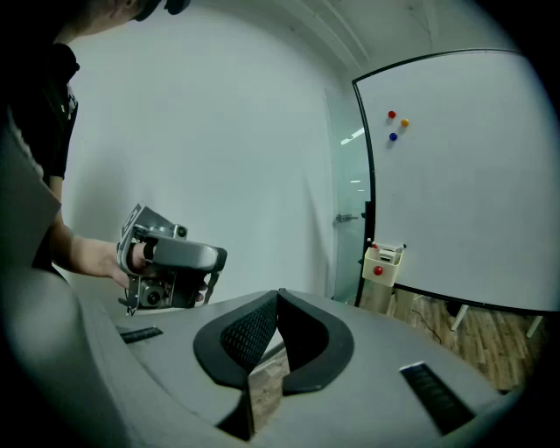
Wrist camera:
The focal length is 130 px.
The depth at the box at (386,262) is 345 mm.
Of point (251,320) and point (318,191), the shallower in depth is point (251,320).
Of the two, point (305,270) and point (174,136), the farther is point (305,270).
